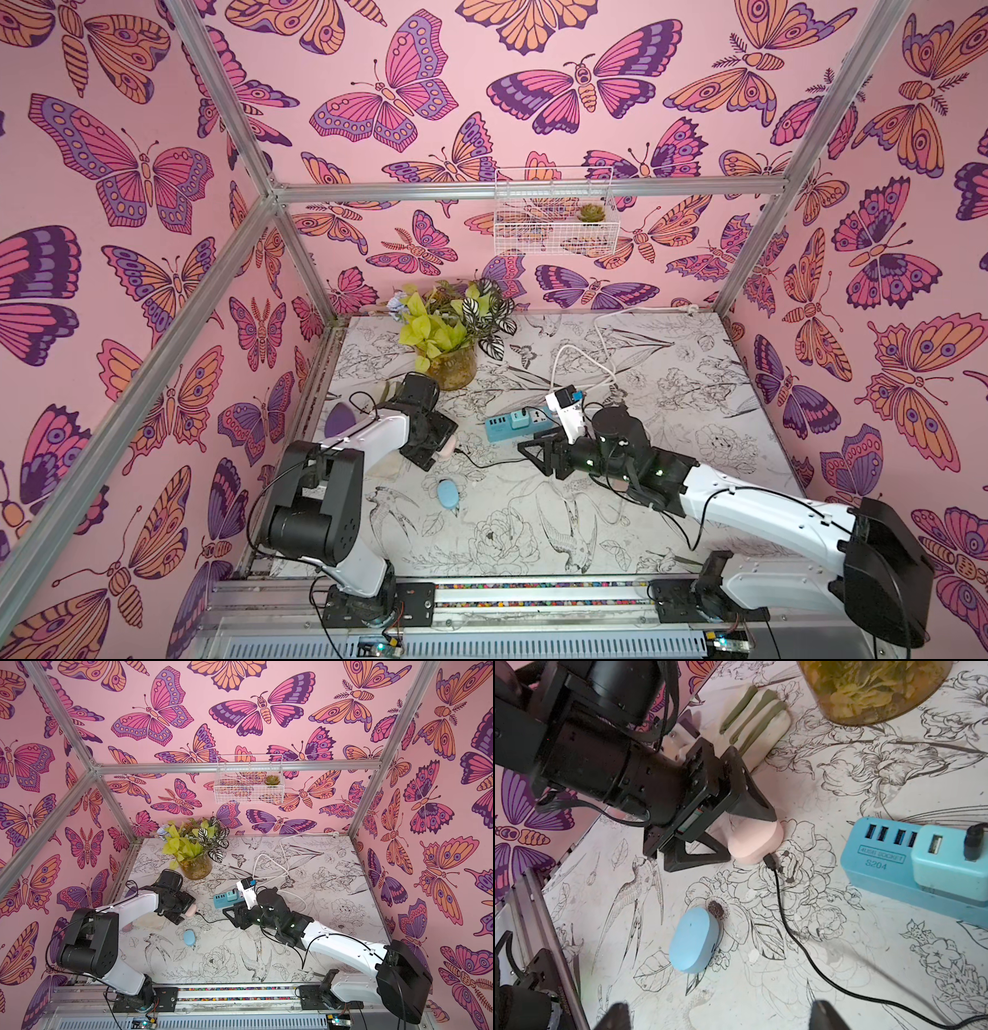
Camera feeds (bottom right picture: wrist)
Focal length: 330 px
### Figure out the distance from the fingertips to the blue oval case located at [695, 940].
I'd put it at 224 mm.

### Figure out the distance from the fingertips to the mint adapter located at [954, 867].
I'd put it at 161 mm.

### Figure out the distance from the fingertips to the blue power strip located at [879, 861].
I'd put it at 201 mm.

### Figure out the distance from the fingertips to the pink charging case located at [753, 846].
I'd put it at 241 mm.

